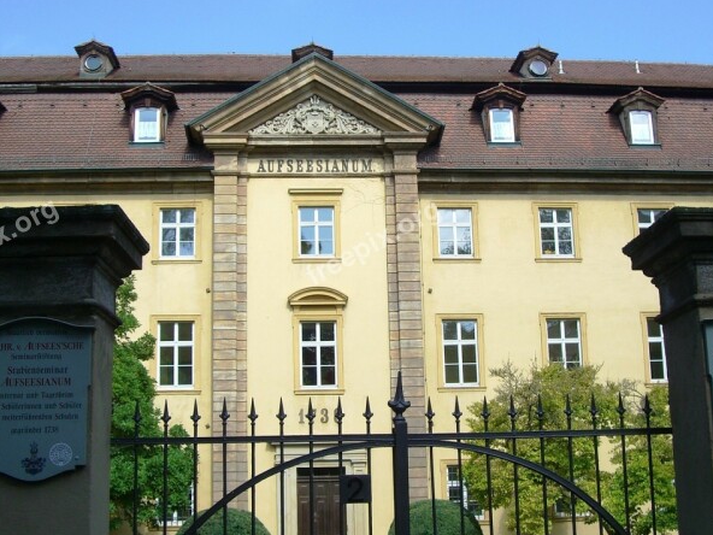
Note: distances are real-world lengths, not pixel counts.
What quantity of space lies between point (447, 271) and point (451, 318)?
1199mm

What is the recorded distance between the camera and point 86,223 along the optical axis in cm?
545

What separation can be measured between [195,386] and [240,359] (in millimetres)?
1290

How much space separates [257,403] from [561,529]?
24.6ft

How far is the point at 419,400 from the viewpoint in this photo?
23.6 metres

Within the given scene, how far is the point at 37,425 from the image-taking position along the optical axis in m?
5.33

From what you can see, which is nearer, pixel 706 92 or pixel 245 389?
pixel 245 389

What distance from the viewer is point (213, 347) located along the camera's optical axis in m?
24.0

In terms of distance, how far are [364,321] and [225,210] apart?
4360 millimetres

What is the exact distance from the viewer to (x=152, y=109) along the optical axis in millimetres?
26549

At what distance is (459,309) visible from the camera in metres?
25.0

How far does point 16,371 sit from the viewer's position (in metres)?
5.42

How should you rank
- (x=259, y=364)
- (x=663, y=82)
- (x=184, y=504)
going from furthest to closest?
(x=663, y=82) → (x=259, y=364) → (x=184, y=504)

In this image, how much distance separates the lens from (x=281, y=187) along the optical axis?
82.2 feet

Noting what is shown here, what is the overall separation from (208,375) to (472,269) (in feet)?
23.1

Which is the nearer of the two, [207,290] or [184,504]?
[184,504]

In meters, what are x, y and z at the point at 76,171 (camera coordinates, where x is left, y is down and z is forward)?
(6.91, -2.36, 25.10)

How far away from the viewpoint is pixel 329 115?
25.1 metres

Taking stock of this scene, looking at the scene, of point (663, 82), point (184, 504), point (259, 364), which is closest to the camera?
point (184, 504)

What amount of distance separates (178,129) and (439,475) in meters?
11.1

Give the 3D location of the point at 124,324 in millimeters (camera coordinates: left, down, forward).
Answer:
(4654, 1152, 20330)

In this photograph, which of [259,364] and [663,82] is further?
[663,82]

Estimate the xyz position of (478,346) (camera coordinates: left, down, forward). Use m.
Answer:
(-3.04, 1.96, 24.78)
